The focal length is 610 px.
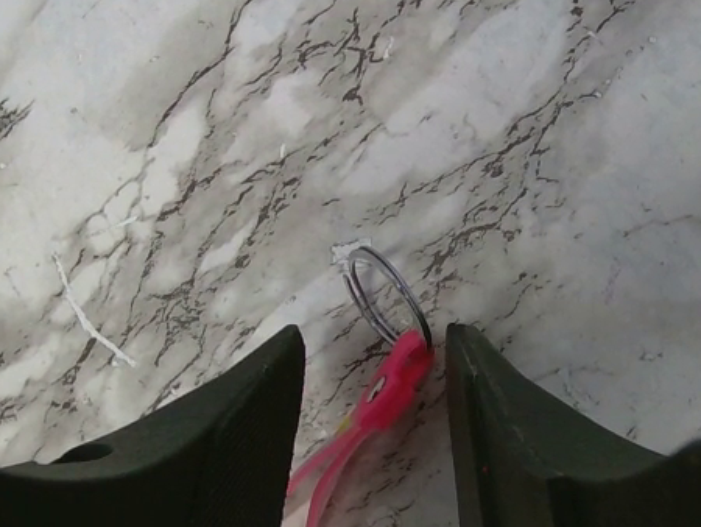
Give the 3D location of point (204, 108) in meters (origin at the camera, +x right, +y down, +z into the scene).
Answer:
(-0.041, -0.045, 0.179)

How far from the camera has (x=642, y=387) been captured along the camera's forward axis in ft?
0.453

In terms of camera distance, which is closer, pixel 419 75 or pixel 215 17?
pixel 419 75

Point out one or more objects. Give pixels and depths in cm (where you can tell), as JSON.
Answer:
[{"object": "white marbled bench", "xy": [679, 192], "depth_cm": 13.8}, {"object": "thin dark metal keyring", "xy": [416, 307]}]

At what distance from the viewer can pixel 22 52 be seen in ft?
0.659

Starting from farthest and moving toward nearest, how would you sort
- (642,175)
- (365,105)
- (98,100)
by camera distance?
(98,100) > (365,105) > (642,175)

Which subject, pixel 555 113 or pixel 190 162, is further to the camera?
pixel 190 162

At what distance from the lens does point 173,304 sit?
0.178 meters

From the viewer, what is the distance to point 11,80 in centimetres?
20.1

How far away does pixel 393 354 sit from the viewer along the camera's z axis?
155 mm

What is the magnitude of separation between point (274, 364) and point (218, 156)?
8.2 cm

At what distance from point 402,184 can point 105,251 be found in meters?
0.091

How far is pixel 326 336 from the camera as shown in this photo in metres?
0.163

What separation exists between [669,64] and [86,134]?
0.165 m

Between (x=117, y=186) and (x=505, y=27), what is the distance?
11.9 centimetres

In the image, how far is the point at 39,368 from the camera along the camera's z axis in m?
0.191

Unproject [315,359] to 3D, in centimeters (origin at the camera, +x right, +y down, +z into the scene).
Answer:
(-0.9, 2.5, 16.4)

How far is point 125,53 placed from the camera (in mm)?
189
